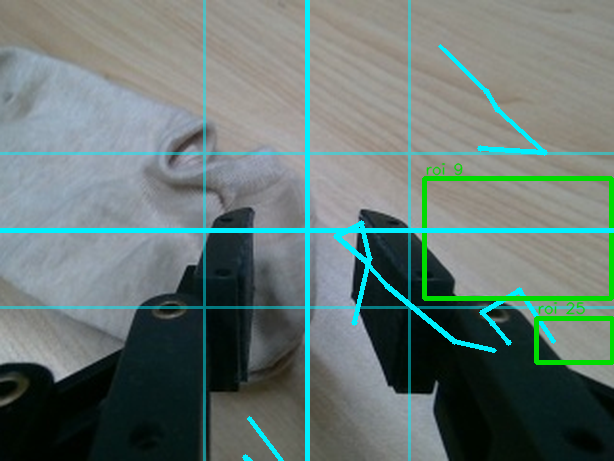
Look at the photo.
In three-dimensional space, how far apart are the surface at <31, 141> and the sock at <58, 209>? Approximately 4.1 cm.
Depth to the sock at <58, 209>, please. Looks like 12.4 cm.
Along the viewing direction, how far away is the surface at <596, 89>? The camera is 21.4 cm from the surface at <596, 89>.
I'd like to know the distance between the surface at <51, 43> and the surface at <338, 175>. Straight line: 16.4 cm.
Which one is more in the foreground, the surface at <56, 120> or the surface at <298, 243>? That would be the surface at <298, 243>.
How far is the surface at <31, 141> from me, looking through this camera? 14.5 cm or so.
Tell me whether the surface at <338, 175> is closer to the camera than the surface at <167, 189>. no
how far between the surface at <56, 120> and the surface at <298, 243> The distance is about 10.7 cm.
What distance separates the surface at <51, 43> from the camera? Maybe 20.1 cm.
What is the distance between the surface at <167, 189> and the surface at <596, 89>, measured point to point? The distance is about 20.9 cm.
